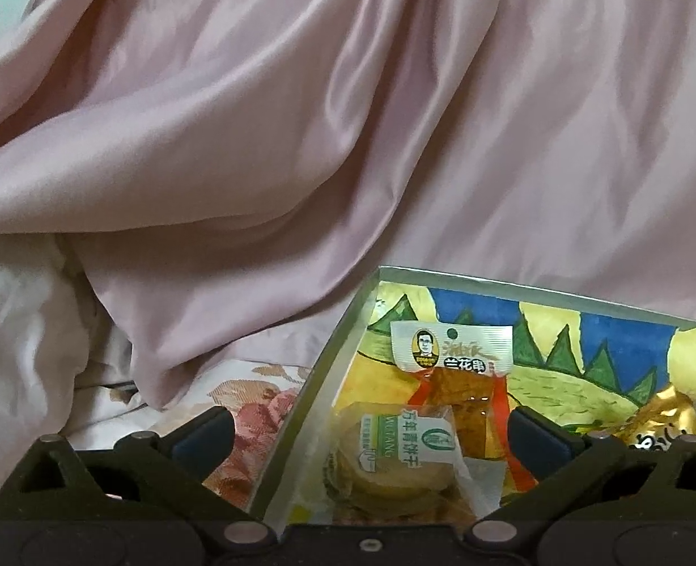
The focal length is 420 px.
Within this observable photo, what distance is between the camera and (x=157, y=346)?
25.6cm

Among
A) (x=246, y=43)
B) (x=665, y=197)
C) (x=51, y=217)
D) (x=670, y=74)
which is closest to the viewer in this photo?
(x=51, y=217)

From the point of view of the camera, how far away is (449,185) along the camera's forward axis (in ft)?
1.202

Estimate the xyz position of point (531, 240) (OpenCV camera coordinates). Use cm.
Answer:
(16.9, -4.1, 36.6)

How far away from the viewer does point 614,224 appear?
1.100 feet

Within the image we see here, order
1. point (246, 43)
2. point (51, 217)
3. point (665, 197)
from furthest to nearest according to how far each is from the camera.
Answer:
1. point (665, 197)
2. point (246, 43)
3. point (51, 217)

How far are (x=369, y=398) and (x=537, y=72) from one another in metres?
0.309

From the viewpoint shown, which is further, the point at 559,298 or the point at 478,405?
the point at 559,298

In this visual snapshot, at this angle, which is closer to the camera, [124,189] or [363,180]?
[124,189]

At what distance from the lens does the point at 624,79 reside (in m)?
0.288

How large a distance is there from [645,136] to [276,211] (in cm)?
32.2

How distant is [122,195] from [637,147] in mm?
395

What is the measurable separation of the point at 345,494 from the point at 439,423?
51 mm

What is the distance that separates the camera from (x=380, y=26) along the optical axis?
23.4cm

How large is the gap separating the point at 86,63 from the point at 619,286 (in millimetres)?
537

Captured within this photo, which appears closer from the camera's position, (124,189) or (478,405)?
(124,189)

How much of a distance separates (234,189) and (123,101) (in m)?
0.081

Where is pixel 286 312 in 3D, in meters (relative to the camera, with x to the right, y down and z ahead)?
(-0.046, 0.022, 0.316)

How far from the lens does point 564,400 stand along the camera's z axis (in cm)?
24.5

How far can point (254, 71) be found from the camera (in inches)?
7.65

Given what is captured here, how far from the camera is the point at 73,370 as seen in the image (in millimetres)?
239

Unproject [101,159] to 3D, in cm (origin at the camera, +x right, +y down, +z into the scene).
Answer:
(-11.5, -5.9, 16.8)

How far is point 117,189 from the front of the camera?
0.595ft
